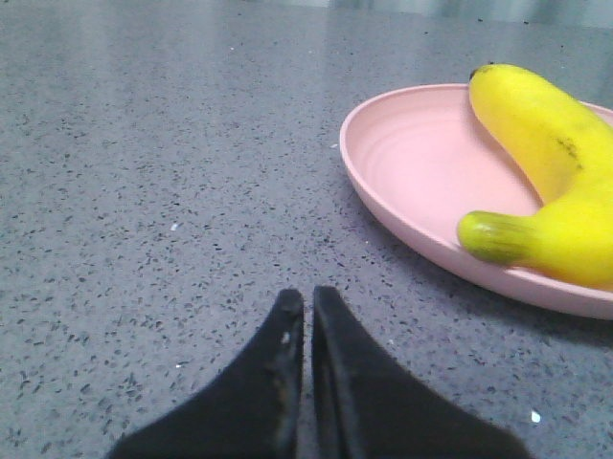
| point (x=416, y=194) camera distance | 0.25 meters |
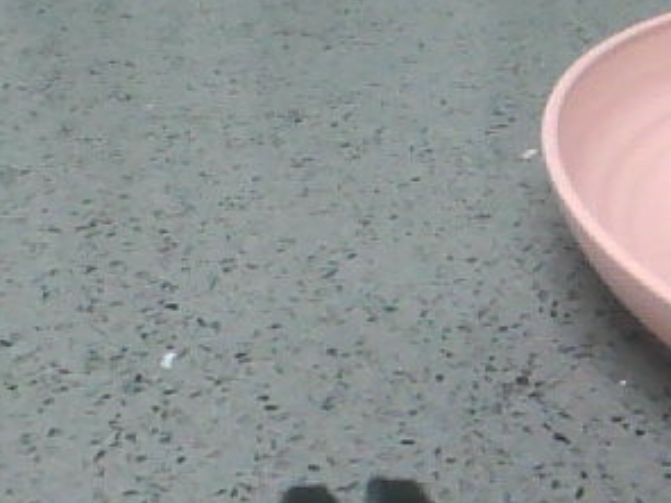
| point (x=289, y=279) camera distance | 0.24 meters |
